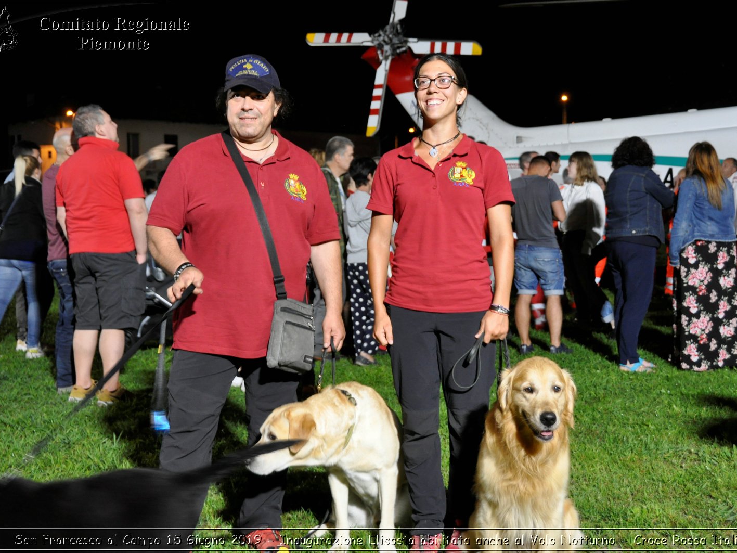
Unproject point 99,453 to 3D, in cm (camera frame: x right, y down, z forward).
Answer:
(-163, 107, 394)

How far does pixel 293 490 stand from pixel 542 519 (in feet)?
4.99

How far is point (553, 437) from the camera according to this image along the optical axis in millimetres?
2511

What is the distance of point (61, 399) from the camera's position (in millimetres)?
5230

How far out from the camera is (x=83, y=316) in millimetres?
4868

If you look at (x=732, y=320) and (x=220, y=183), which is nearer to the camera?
(x=220, y=183)

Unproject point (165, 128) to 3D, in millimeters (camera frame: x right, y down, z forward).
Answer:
(-13653, -9964, 43663)

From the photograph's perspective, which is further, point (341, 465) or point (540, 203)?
point (540, 203)

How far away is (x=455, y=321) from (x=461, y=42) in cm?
1058

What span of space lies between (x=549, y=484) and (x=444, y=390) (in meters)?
0.57

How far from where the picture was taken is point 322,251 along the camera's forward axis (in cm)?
290

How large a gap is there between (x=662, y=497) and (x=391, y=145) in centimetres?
2945

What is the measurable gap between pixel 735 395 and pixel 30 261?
248 inches

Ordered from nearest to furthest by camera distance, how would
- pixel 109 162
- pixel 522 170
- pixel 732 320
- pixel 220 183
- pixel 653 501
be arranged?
pixel 220 183 → pixel 653 501 → pixel 109 162 → pixel 732 320 → pixel 522 170

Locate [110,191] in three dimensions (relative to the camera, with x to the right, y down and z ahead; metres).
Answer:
(-1.85, -0.61, 4.66)

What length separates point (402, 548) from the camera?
9.35 ft

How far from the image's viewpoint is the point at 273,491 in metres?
2.85

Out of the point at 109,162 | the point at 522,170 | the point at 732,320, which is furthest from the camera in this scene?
the point at 522,170

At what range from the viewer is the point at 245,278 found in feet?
8.52

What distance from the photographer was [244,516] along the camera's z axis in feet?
9.43

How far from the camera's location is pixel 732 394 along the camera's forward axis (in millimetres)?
5051

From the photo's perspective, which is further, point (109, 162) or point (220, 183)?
point (109, 162)

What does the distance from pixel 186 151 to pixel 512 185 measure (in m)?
5.12
